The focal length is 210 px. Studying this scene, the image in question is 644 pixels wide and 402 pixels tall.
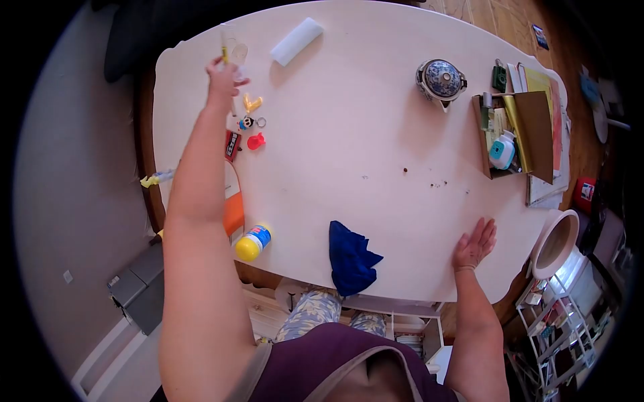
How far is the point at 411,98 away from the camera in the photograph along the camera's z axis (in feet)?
1.129

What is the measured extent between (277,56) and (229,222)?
1.358ft

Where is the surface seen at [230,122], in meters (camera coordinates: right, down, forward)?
(-0.241, -0.203, 0.443)

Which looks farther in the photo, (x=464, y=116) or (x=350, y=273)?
(x=350, y=273)

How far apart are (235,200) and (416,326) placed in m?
1.274

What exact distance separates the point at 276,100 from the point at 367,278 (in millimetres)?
488

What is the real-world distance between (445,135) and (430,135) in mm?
37

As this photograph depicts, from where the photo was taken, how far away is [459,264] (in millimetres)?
424

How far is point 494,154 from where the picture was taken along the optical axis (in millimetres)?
296

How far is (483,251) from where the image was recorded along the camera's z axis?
40.2 centimetres

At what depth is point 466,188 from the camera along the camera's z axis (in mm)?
386

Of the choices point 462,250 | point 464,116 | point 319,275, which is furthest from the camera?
point 319,275

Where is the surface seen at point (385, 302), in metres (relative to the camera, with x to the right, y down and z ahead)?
(0.242, 0.404, 0.750)

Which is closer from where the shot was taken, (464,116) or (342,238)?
(464,116)

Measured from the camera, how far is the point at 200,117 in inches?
10.55

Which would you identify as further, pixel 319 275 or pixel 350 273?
pixel 319 275

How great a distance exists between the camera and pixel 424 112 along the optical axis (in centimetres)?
34.9

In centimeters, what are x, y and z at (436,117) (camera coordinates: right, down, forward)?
(22.5, -17.7, 35.0)

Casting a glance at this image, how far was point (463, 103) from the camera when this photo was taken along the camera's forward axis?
32.1 centimetres

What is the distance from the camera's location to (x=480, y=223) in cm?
39.8

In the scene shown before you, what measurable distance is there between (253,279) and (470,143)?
4.917ft

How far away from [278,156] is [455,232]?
0.466 m

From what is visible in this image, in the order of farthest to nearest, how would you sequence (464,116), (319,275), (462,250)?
(319,275) → (462,250) → (464,116)
